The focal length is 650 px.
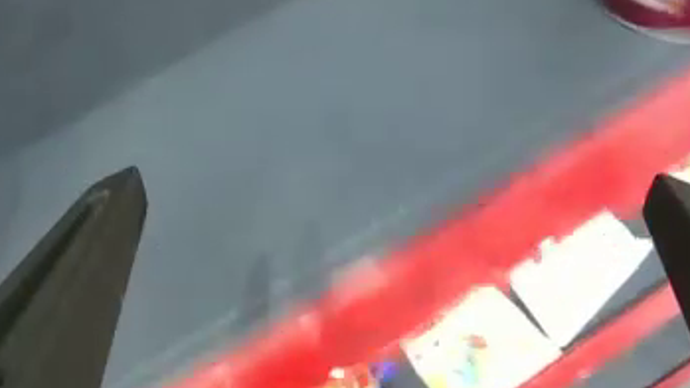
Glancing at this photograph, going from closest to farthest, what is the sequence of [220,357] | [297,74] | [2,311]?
[2,311] → [220,357] → [297,74]

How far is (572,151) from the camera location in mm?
249

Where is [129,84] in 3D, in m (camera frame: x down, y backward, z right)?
(-0.052, -0.312, -0.103)

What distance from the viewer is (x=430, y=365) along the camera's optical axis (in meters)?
0.598

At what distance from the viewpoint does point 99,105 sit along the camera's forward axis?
0.309m

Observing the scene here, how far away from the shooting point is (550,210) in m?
0.255

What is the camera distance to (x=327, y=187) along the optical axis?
0.262 m

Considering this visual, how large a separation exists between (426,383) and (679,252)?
1.696ft

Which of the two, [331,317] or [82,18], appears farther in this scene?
[82,18]

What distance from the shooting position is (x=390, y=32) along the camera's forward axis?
296mm

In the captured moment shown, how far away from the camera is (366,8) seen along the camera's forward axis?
12.07 inches

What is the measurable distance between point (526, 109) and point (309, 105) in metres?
0.091

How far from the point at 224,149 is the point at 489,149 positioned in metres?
0.111

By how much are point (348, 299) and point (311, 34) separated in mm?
132

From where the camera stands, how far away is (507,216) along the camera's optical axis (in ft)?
0.816

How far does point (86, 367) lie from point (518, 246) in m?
0.194

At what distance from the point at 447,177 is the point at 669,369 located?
0.873 meters

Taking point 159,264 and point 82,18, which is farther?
point 82,18

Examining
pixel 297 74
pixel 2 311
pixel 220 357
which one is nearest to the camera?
pixel 2 311

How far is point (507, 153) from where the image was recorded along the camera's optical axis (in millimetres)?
253

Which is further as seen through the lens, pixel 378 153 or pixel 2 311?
pixel 378 153

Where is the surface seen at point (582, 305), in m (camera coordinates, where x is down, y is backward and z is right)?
(0.106, -0.612, 0.224)

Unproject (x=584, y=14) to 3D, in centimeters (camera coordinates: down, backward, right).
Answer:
(-7.6, -27.9, 10.1)
